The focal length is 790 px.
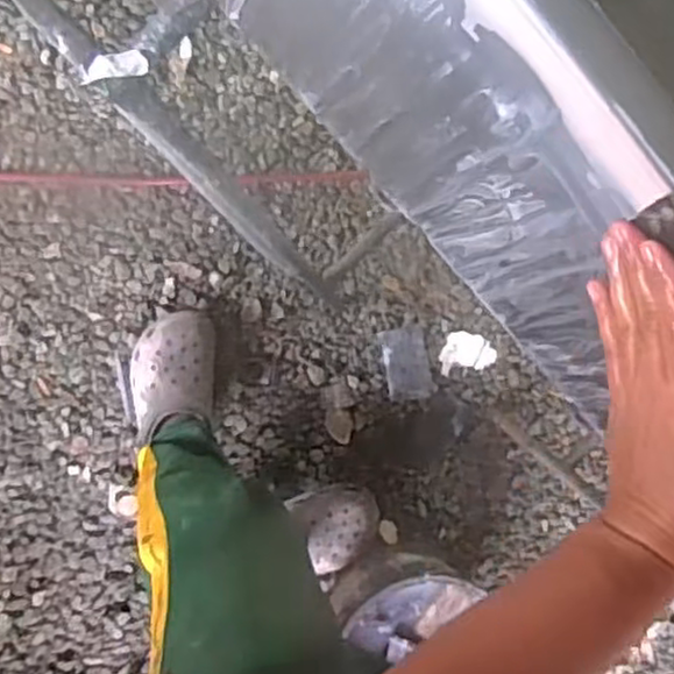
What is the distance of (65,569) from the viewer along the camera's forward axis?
1249 mm

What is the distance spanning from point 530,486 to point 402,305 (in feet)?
1.200

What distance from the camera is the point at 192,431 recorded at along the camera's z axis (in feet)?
3.772

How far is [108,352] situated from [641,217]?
0.967m

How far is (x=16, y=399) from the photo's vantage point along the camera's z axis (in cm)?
121.9

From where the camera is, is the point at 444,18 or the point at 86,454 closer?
the point at 444,18

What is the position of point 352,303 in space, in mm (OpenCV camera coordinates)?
(27, -62, 1293)

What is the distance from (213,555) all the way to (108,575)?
1.973 ft

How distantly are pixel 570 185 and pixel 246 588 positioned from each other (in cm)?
43.0

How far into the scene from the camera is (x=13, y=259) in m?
1.209

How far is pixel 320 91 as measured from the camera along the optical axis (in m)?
0.536

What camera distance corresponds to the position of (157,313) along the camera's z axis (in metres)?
1.237

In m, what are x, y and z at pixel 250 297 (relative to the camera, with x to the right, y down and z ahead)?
(-0.133, -0.070, 1.263)

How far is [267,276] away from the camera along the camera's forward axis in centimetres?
126.6

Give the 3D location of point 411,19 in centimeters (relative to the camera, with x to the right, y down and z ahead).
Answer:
(4.3, -18.1, 42.8)

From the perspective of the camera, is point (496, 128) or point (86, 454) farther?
point (86, 454)

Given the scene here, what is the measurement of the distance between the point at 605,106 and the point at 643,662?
1259 millimetres

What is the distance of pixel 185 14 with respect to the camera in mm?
566

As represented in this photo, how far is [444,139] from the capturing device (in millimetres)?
484

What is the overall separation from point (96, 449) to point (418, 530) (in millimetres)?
520
